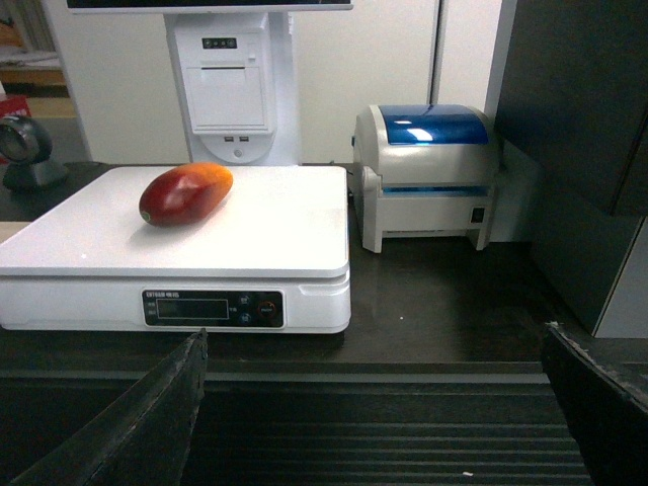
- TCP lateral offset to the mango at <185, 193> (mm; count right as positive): -160
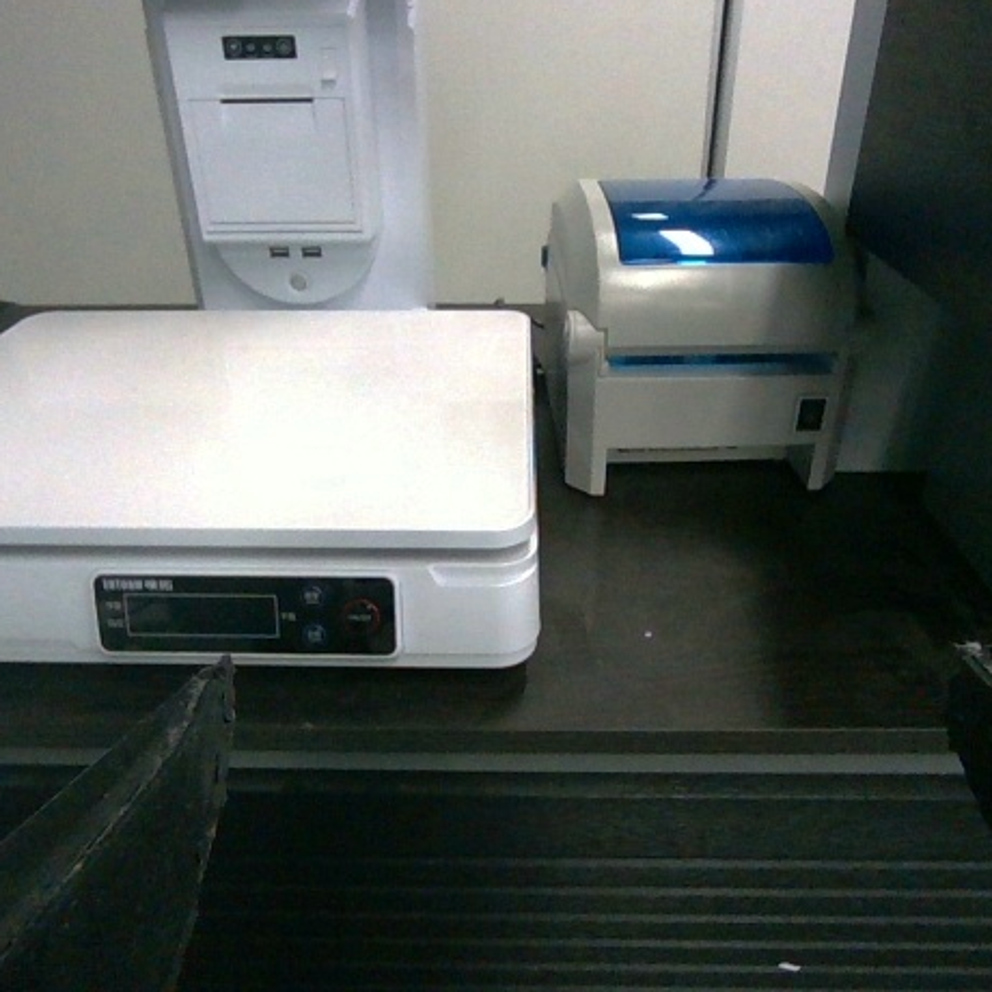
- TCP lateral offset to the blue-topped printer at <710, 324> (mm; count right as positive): 108
